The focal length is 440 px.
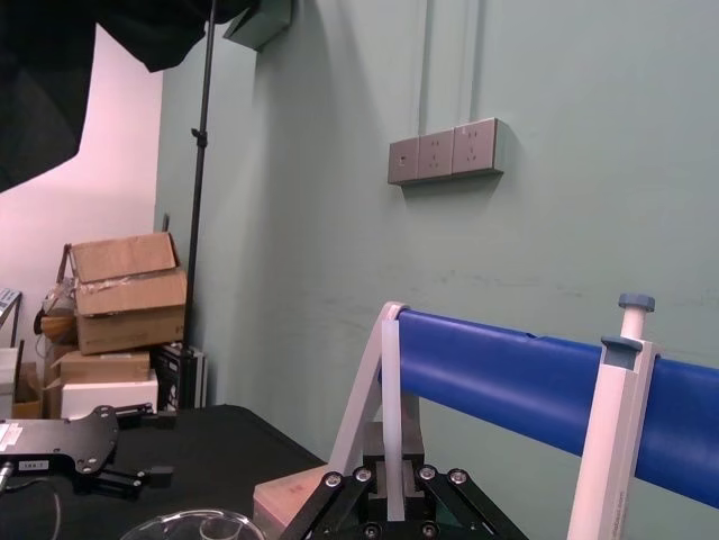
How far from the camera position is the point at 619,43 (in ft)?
2.032

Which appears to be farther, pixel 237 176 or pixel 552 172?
pixel 237 176

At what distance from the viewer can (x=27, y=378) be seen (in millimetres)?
2145

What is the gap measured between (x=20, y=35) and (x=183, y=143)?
106.9 centimetres

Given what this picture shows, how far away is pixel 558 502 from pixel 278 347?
88.9cm

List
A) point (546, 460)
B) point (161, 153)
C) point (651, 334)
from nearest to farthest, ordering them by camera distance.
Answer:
point (651, 334), point (546, 460), point (161, 153)

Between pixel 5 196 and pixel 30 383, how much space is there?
90.4 cm

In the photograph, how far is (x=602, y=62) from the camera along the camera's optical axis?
636 mm

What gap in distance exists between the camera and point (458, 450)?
809mm

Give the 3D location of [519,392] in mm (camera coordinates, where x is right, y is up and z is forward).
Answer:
(106, -78, 301)

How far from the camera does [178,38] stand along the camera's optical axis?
3.895ft

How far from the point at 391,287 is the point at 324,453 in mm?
496

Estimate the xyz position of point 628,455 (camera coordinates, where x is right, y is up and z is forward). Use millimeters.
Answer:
(137, -92, 228)

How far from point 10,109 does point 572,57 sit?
1247 mm

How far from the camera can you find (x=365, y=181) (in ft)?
3.423

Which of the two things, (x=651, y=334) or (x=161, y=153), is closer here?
(x=651, y=334)

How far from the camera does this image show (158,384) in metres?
1.730

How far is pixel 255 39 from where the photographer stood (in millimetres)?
1455

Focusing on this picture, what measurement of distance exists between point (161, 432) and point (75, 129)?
2.868 ft

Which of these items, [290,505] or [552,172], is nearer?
[290,505]

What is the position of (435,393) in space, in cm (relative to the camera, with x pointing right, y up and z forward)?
(5.6, -9.1, 34.9)

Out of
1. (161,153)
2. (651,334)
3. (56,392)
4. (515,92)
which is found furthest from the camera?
(161,153)

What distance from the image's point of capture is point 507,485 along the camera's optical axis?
0.728 meters
